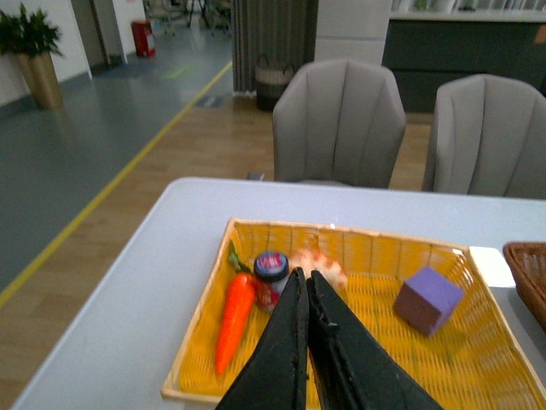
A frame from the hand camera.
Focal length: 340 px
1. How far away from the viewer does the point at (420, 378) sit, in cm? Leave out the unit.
40.6
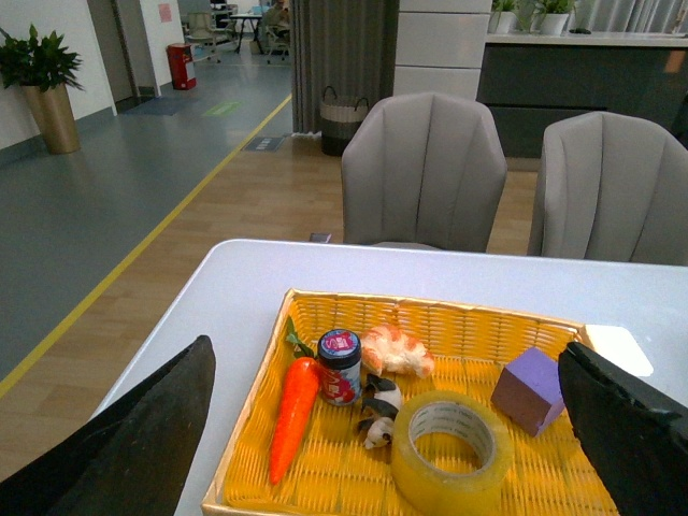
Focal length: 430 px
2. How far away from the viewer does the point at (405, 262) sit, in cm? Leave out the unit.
78.5
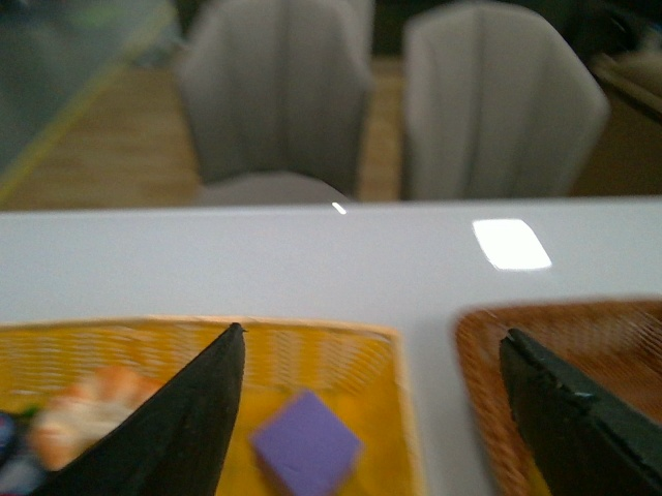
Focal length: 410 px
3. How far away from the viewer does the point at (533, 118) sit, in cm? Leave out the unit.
93.4
